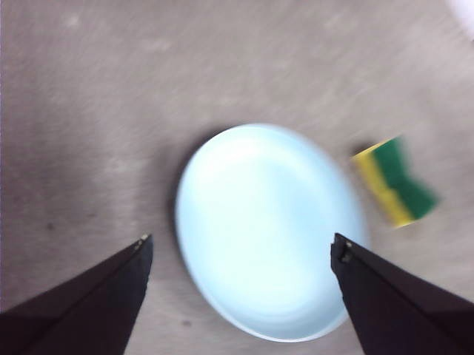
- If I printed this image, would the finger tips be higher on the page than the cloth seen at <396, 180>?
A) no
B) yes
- A)
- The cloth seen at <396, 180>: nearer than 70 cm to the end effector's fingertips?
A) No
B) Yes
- B)
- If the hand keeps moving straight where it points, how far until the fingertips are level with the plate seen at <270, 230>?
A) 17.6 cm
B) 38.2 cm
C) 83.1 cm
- A)
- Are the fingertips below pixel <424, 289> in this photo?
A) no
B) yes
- A)
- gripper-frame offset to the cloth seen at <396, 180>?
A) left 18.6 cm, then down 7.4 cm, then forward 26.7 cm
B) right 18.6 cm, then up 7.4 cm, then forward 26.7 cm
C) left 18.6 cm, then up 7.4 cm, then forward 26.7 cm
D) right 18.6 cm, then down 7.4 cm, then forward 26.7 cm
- D)
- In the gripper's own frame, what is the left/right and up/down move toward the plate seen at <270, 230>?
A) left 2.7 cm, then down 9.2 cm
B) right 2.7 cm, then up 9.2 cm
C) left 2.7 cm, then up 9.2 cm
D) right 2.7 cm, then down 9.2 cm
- D)
